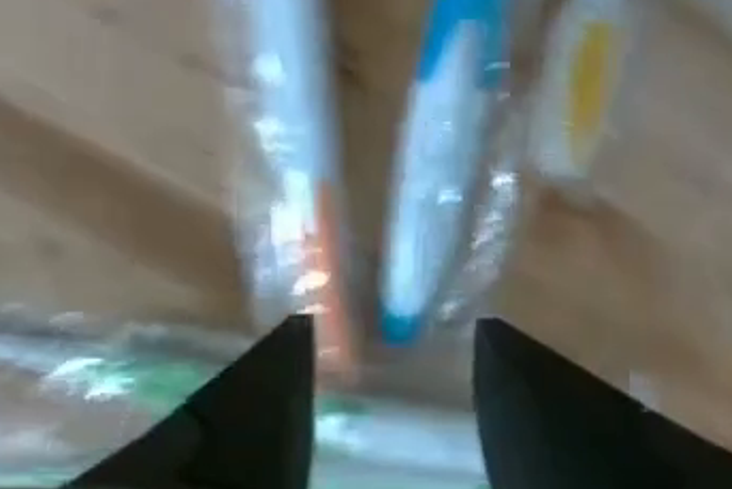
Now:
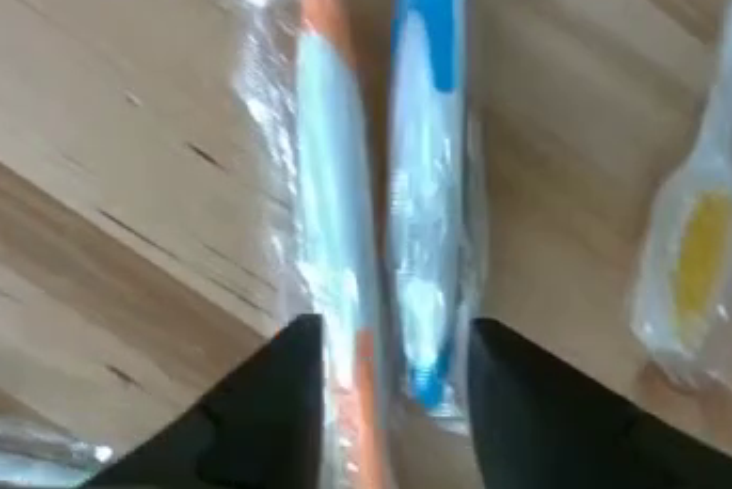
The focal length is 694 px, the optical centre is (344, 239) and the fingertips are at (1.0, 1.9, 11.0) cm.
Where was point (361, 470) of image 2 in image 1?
[322, 313]
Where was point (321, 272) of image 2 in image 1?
[271, 126]
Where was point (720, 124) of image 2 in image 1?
out of view
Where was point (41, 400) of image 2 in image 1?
out of view
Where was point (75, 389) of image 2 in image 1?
[19, 262]
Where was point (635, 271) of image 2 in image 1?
[532, 103]
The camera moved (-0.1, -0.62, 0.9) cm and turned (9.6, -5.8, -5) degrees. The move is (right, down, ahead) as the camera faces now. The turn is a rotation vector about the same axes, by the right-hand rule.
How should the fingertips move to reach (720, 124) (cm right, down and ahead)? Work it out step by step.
Same point in image 1: out of view, so can't triangulate
Estimated depth ≈ 11.6 cm
Right of the camera = (x - centre x) × depth / focal length = (720 - 344) × 11.6 / 694 = 6.3 cm
Down from the camera = (y - centre y) × depth / focal length = (124 - 239) × 11.6 / 694 = -1.9 cm
From the fingertips = (right, down, depth) - fingertips = (6.3, -1.9, 11.6) - (1.0, 1.9, 11.0) = (5.3, -3.8, 0.6) cm
Would closing now pinch that exact spot? no
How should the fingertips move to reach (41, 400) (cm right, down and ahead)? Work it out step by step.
Same point in image 1: out of view, so can't triangulate
Estimated depth ≈ 14.5 cm
Right of the camera = (x - centre x) × depth / focal length = (41 - 344) × 14.5 / 694 = -6.3 cm
Down from the camera = (y - centre y) × depth / focal length = (400 - 239) × 14.5 / 694 = 3.4 cm
From the fingertips = (right, down, depth) - fingertips = (-6.3, 3.4, 14.5) - (1.0, 1.9, 11.0) = (-7.3, 1.5, 3.5) cm
Would closing now pinch that exact spot? no
